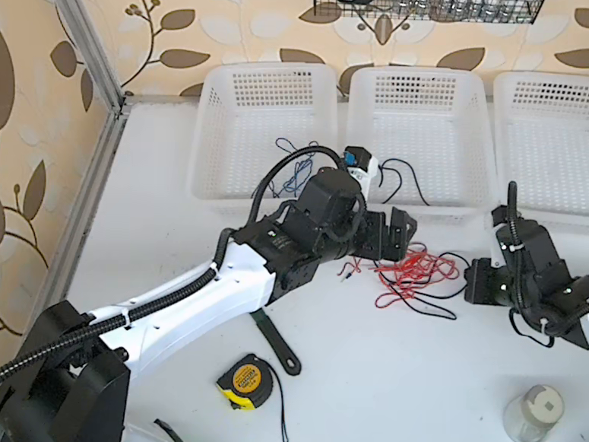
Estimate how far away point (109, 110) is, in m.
1.260
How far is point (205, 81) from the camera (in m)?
1.129
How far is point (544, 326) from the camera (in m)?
0.662
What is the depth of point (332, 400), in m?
0.840
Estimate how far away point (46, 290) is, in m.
1.001
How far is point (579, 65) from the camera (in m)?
1.189
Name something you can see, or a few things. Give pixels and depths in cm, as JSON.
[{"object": "yellow black tape measure", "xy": [250, 381], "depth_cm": 81.9}]
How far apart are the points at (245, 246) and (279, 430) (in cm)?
37.6
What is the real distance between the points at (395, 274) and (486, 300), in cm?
17.7
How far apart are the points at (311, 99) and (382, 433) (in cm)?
65.6
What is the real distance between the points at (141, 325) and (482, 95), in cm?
80.7
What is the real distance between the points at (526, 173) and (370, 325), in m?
0.432
